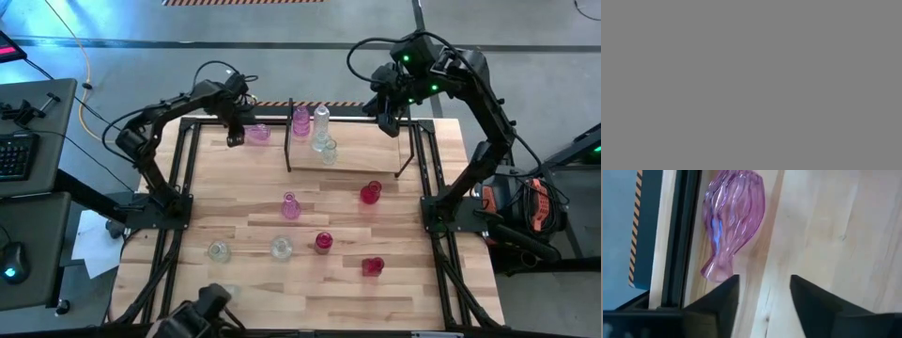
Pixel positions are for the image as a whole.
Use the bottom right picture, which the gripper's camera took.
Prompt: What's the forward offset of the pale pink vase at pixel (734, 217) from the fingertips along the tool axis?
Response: 4 centimetres.

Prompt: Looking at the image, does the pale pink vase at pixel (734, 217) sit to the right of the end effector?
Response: No.

